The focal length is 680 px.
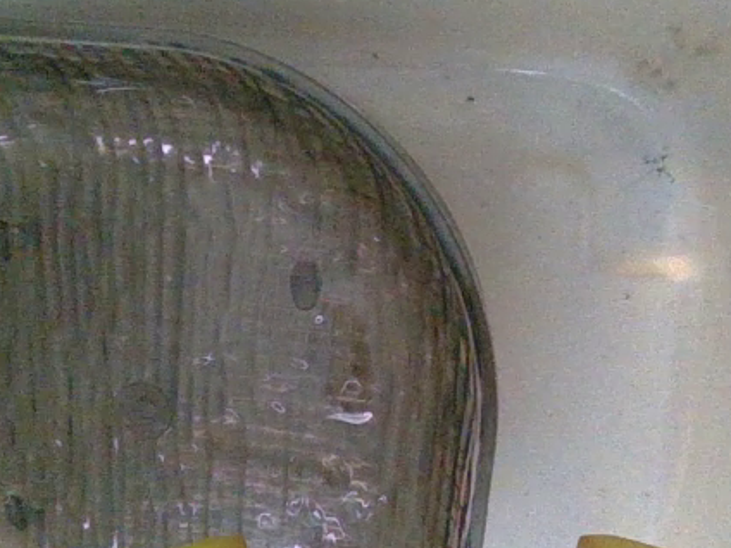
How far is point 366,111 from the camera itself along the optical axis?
5.71 inches

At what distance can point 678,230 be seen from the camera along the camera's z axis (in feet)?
0.455

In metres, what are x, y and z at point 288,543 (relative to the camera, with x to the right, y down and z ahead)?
(-0.017, 0.060, 0.147)

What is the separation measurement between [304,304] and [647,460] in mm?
85

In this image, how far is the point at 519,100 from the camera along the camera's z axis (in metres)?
0.140

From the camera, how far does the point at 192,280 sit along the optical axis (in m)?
0.143

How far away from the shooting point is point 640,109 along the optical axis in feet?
0.447

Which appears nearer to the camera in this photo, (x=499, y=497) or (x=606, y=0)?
(x=606, y=0)

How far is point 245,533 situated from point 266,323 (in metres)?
0.048

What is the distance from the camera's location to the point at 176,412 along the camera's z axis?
147 millimetres

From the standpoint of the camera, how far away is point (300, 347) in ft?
0.463

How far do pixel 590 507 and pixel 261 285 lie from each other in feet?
0.298

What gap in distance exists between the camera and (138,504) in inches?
5.95

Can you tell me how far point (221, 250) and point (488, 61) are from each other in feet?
0.219

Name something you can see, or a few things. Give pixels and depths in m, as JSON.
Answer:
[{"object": "plate", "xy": [157, 330], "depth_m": 0.145}]

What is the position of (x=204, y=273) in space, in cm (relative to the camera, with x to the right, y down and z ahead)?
(-3.3, 0.0, 14.2)
